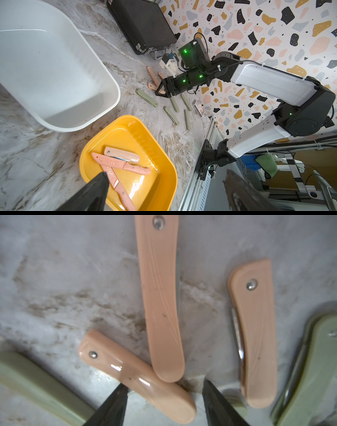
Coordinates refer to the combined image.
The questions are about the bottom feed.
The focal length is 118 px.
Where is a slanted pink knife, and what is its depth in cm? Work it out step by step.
Pixel: (137, 377)
Edges: (82, 340), (195, 415)
Apparent size = √((195 − 82)² + (415 − 340)²) = 136 px
Physical size ≈ 9.7 cm
Distance = focal length × physical size ÷ apparent size = 118 × 9.7 ÷ 136 = 8.4 cm
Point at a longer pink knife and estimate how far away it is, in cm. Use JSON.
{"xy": [160, 306], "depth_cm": 6.9}
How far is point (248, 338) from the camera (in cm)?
7.5
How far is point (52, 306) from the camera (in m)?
0.077
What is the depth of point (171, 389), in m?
0.086
